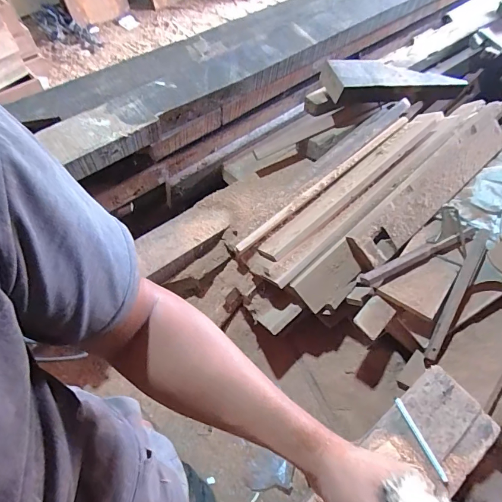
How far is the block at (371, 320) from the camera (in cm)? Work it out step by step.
Endpoints: (387, 302), (362, 332)
Physical span ≈ 10.0 cm
Span in the image = √((387 − 362)² + (332 − 302)²) = 39 px
Focal length ≈ 370 px
Distance from the camera = focal length × physical span ÷ span in the image = 370 × 10.0 ÷ 39 = 94.9 cm
